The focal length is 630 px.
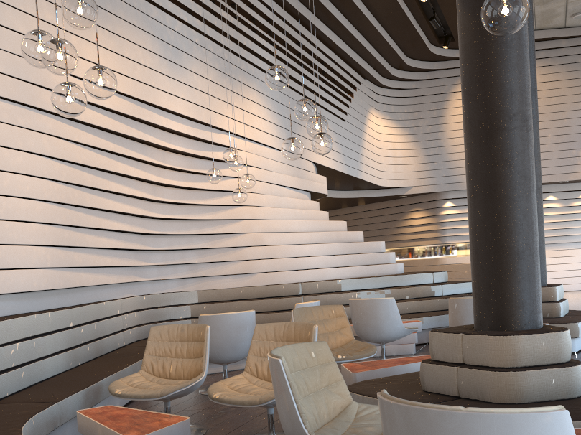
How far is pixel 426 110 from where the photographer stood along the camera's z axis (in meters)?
15.8

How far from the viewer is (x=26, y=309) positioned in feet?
16.3

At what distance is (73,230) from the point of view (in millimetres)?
5554

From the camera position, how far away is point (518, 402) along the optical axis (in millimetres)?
3231

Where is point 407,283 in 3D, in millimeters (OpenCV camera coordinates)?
(1723, 970, 9324)

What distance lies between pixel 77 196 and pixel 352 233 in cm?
510

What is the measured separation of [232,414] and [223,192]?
150 inches

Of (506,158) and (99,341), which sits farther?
(99,341)

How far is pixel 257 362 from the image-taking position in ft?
14.0

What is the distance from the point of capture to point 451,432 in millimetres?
1596

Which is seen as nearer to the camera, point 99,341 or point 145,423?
point 145,423

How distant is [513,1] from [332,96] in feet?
33.7

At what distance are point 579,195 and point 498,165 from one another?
13900 millimetres

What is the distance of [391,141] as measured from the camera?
1564cm

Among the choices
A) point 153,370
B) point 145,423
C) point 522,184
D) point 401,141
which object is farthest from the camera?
point 401,141

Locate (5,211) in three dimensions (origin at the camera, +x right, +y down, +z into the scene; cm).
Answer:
(-209, -5, 462)

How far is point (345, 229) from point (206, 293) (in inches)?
112

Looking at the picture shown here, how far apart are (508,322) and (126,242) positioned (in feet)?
14.4

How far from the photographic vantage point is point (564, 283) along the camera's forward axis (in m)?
16.5

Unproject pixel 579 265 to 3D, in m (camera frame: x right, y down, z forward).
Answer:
(7.48, 1.25, 16.58)

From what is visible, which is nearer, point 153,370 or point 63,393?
point 63,393

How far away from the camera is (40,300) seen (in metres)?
5.20

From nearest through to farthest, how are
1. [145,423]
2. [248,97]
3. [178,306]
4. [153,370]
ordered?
[145,423], [153,370], [178,306], [248,97]
